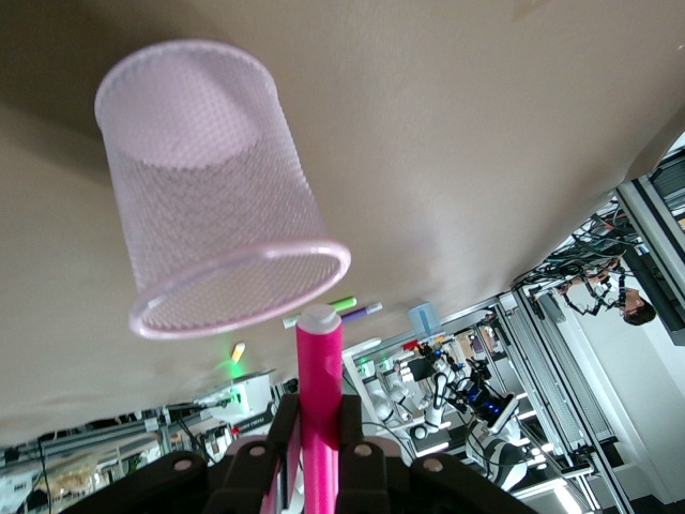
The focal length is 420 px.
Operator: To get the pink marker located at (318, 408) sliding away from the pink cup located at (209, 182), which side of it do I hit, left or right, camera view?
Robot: left
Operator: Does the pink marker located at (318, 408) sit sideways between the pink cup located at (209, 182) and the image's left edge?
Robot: no
